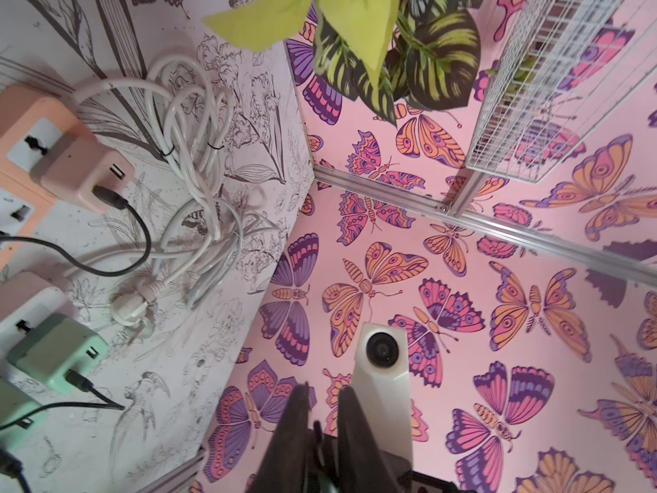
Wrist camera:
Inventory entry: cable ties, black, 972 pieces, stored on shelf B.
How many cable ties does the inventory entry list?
972 pieces
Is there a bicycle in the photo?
No, there is no bicycle.
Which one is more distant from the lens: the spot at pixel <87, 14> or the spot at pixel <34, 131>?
spot at pixel <87, 14>
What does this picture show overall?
It shows a corner with pink butterfly-patterned and pale line-drawn surfaces, along with leaves, a wire basket, bundled white cable and several plugged-in adapters.
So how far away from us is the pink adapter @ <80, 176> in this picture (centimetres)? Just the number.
18.7
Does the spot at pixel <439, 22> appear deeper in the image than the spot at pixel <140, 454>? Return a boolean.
False
